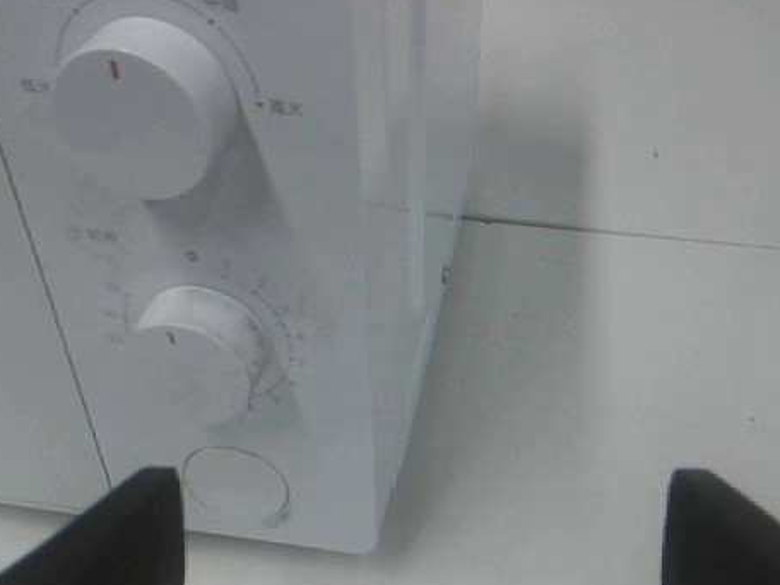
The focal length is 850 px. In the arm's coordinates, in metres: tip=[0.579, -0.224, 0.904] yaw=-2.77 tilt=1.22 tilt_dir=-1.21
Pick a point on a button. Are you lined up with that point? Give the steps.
Button: pixel (240, 488)
Where the gripper would land, going straight down: below the image
Offset right in the image ≈ -0.054 m
Offset up in the image ≈ 0.105 m
Image right, in the arm's axes = (cos(yaw), sin(yaw)) = (cos(-2.77), sin(-2.77)) = (-0.932, -0.363)
Image up, in the arm's axes = (-sin(yaw), cos(yaw)) = (0.363, -0.932)
Move = offset right * image right + offset up * image up = -0.054 * (-0.932, -0.363) + 0.105 * (0.363, -0.932) = (0.088, -0.078) m
Target = tip + move = (0.579, -0.224) + (0.088, -0.078) = (0.667, -0.302) m
Distance to move = sqrt(0.088^2 + (-0.078)^2) = 0.118 m
Lined up (within 0.02 m)? 0.118 >= 0.02, so no
